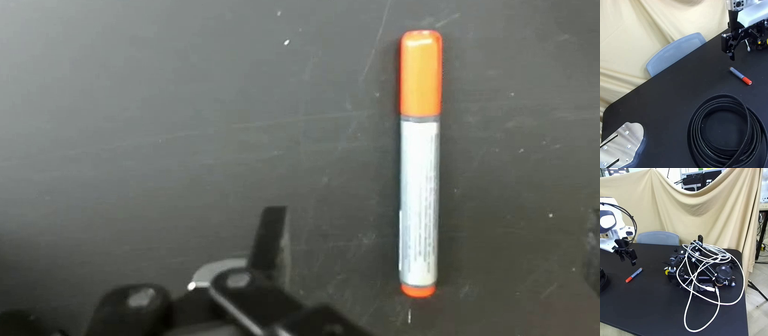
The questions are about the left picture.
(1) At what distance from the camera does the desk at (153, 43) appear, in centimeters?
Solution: 25.3 centimeters from the camera.
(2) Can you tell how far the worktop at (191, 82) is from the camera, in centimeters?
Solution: 25.8 centimeters.
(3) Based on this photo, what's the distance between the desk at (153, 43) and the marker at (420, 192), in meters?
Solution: Approximately 0.140 meters.
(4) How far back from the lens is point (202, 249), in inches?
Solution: About 11.2 inches from the camera.
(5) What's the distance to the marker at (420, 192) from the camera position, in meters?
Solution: Roughly 0.257 meters.
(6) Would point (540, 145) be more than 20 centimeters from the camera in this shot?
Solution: Yes.
